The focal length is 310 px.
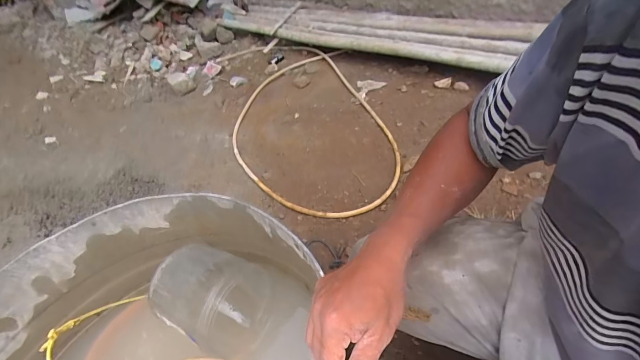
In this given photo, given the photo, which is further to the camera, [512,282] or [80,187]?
[80,187]

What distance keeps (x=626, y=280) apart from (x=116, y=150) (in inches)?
61.76

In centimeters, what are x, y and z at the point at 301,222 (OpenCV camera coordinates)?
(-5.7, 13.4, 98.3)

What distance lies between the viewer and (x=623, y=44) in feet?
0.617

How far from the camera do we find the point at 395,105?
4.313 feet

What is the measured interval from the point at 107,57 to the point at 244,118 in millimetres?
924

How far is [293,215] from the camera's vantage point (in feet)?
3.321

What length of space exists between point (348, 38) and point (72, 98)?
4.457 feet

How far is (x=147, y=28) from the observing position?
1681mm

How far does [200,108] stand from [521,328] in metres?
1.439

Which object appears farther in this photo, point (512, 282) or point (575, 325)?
point (512, 282)

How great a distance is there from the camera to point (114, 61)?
161.7 cm

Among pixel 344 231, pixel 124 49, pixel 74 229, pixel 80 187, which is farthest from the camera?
pixel 124 49

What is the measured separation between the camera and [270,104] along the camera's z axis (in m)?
1.388

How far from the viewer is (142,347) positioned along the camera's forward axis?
0.540m

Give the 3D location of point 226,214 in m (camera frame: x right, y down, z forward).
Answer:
(-0.151, 0.055, 0.502)

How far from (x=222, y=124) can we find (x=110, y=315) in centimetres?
93.9

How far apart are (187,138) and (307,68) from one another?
27.52 inches

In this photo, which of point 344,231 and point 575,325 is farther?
point 344,231

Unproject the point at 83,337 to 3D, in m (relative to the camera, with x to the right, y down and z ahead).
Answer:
(-0.422, 0.281, 0.556)

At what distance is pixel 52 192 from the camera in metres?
1.166

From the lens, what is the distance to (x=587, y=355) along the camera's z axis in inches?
11.29

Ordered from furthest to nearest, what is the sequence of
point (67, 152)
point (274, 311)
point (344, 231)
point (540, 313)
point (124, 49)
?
1. point (124, 49)
2. point (67, 152)
3. point (344, 231)
4. point (274, 311)
5. point (540, 313)
